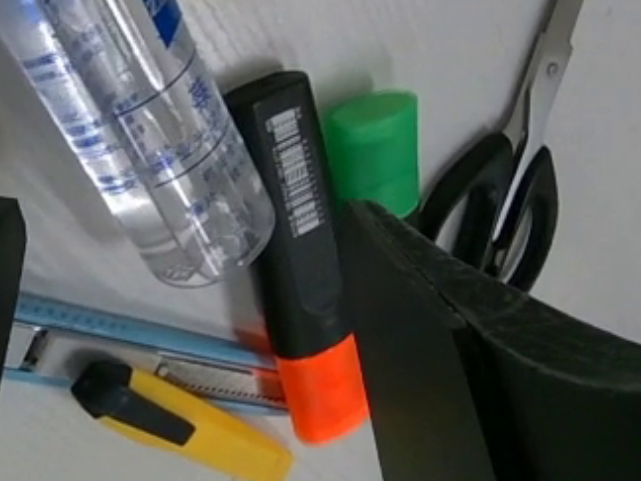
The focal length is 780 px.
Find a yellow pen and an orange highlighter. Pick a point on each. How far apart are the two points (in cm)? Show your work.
Yellow pen: pixel (131, 400), depth ≈ 17.5 cm
Orange highlighter: pixel (275, 117), depth ≈ 18.1 cm
Gap across the image ≈ 7.2 cm
Depth gap = 18.1 − 17.5 = 0.6 cm
Total distance = √(gap across the image² + depth gap²) = √(7.2² + 0.6²) = 7.2 cm
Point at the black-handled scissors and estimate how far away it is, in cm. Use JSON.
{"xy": [501, 179], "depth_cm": 23.9}
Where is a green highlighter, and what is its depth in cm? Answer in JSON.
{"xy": [368, 129], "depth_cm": 19.4}
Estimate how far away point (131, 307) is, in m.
0.190
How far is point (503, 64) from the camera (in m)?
0.233
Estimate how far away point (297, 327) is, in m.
0.199
